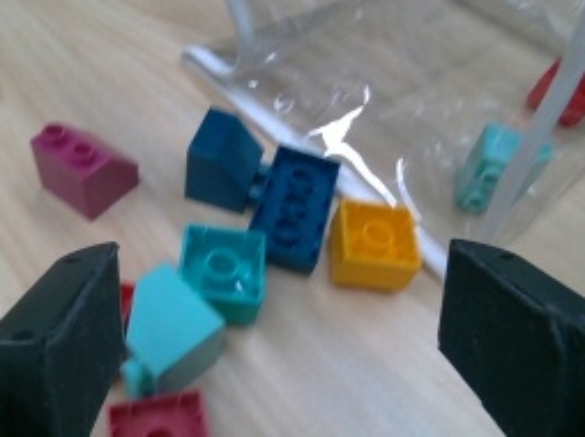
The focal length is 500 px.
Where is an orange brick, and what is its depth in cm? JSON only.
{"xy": [374, 244], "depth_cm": 20.5}
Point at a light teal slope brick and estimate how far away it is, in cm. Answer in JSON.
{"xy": [173, 327], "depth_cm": 16.2}
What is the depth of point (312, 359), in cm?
19.5
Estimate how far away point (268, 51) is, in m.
0.311
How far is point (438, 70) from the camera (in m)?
0.325
